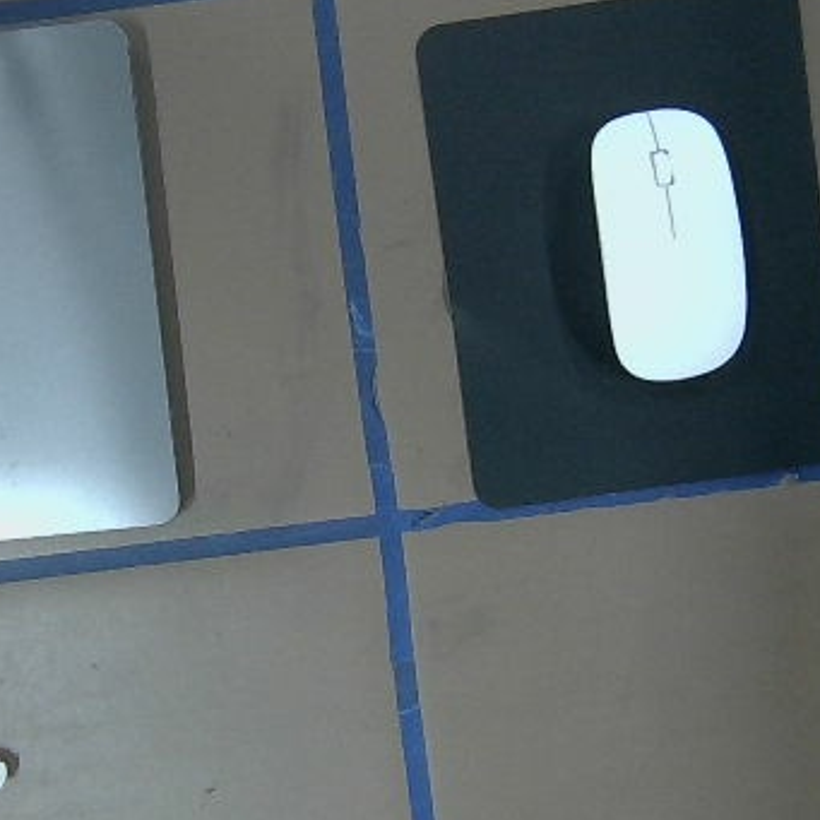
[request] From the image, estimate how long the mouse at <664, 193> really is. Give it in cm. Just the number.
[reply] 11.3
